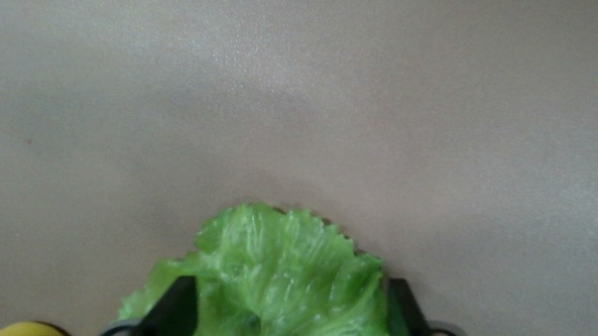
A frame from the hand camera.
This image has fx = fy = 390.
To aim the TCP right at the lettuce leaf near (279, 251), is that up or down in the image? up
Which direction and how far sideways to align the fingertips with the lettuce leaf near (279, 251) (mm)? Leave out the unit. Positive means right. -6
